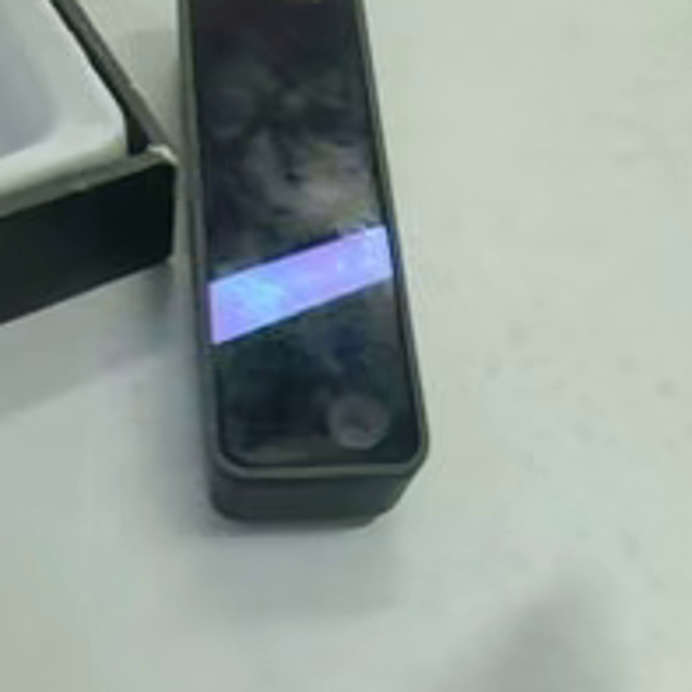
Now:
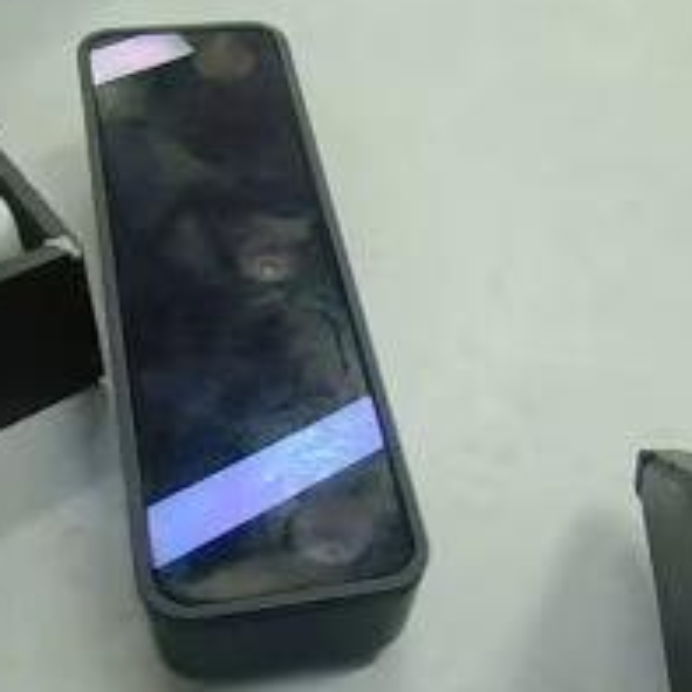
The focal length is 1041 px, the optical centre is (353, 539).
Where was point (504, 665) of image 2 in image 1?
[471, 540]
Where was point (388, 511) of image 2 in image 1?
[401, 408]
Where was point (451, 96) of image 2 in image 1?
[490, 34]
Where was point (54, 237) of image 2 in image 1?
[156, 144]
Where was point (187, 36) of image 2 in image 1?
out of view
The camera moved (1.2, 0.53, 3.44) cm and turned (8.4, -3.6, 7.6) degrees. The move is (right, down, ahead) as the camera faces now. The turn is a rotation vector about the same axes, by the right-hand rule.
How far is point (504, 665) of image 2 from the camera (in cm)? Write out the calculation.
Match in image 1: (471, 540)
Lens distortion: small
Corrected for the turn = (471, 540) rotated by (-8.4, 3.6, -7.6) degrees = (549, 674)
Shift in x = 549 - 504 = 45 px
Pixels from centre = 549 - 353 = 196 px
Depth = (focal length * move right - pixels from centre * move ahead) / shift = (1041 * 1.2 - 196 * 3.44) / 45 = (1249.2 - 674.24) / 45 = 574.96 / 45 = 12.8 cm
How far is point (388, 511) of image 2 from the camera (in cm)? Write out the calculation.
Match in image 1: (401, 408)
Lens distortion: small
Corrected for the turn = (401, 408) rotated by (-8.4, 3.6, -7.6) degrees = (458, 551)
Shift in x = 458 - 388 = 70 px
Pixels from centre = 458 - 353 = 105 px
Depth = (focal length * move right - pixels from centre * move ahead) / shift = (1041 * 1.2 - 105 * 3.44) / 70 = (1249.2 - 361.2) / 70 = 888 / 70 = 12.7 cm
